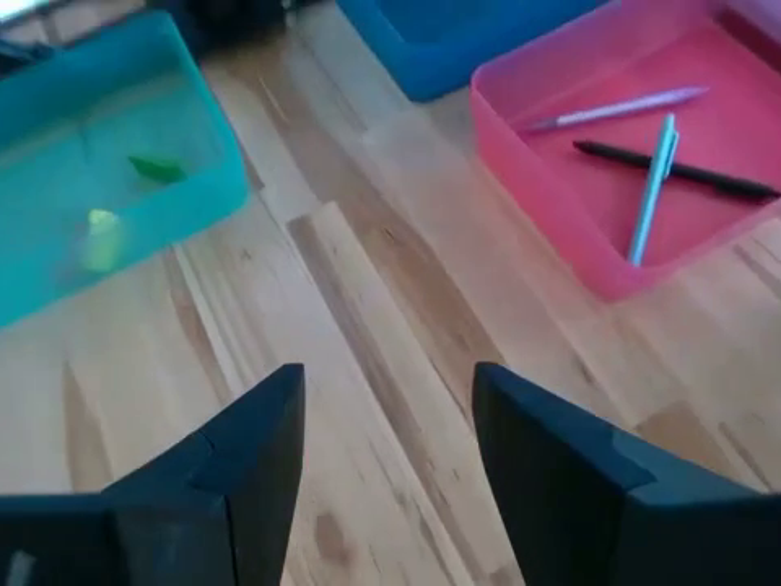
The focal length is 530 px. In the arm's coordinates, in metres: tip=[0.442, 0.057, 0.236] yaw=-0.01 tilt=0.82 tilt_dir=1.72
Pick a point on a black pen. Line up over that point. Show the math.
Black pen: at (749, 189)
Where the gripper would land: (426, 494)
Error right in the image ≈ 0.241 m
Error up in the image ≈ 0.201 m
Image right, in the arm's axes = (cos(yaw), sin(yaw)) = (cos(-0.01), sin(-0.01)) = (1.000, -0.010)
Image up, in the arm's axes = (-sin(yaw), cos(yaw)) = (0.010, 1.000)
Move = error right × image right + error up × image up = 0.241 × (1.000, -0.010) + 0.201 × (0.010, 1.000) = (0.243, 0.199) m
Goal = tip + move = (0.442, 0.057) + (0.243, 0.199) = (0.685, 0.256) m
Distance to move = √(0.243² + 0.199²) = 0.314 m
Lined up already (within 0.02 m)? 0.314 ≥ 0.02, so no
